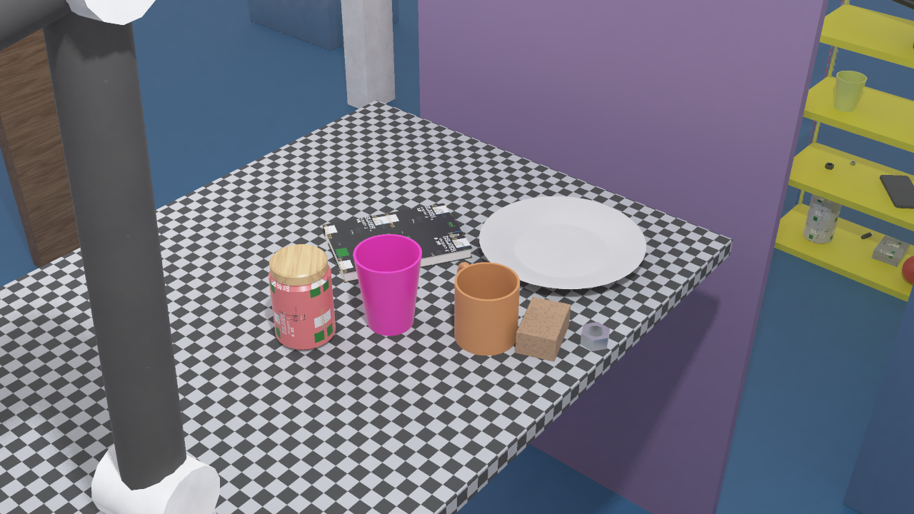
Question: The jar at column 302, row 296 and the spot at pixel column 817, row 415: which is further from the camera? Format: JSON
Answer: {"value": "spot at pixel column 817, row 415"}

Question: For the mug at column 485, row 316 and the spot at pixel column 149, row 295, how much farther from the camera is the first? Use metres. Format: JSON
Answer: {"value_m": 0.40}

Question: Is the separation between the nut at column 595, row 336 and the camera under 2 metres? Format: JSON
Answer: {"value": true}

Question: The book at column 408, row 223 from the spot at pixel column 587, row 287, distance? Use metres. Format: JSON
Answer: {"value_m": 0.28}

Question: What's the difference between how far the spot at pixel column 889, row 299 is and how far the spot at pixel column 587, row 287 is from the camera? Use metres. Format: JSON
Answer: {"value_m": 1.27}

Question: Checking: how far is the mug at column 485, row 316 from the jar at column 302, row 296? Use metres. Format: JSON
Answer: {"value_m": 0.21}

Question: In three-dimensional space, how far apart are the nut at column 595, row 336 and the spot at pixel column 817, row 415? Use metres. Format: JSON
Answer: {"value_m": 1.20}

